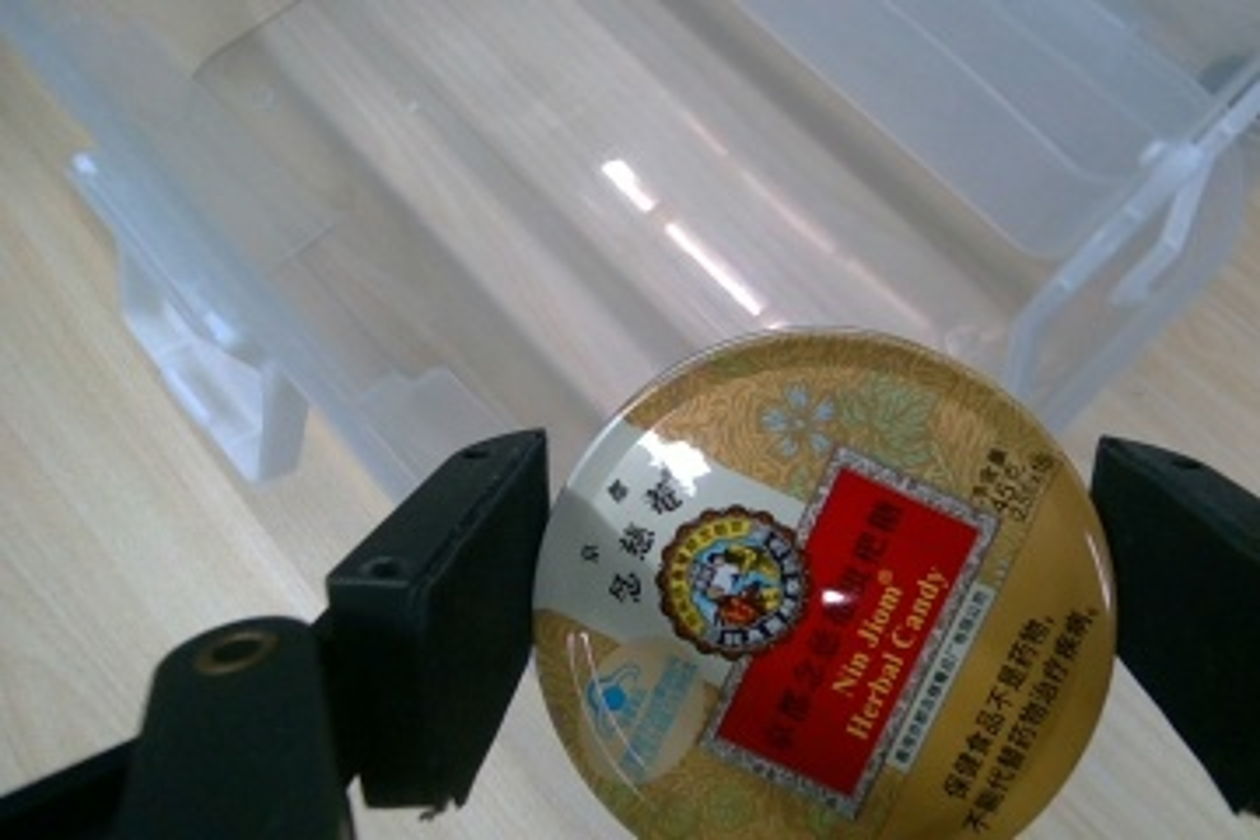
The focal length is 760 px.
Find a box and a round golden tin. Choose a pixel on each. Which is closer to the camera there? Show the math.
Box: at (456, 201), depth ≈ 27.9 cm
Round golden tin: at (827, 572), depth ≈ 7.6 cm
Depths: 7.6 < 27.9
Closer to the camera: round golden tin
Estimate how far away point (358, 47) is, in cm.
29.8
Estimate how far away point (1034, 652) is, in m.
0.075
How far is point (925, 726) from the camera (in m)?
0.076
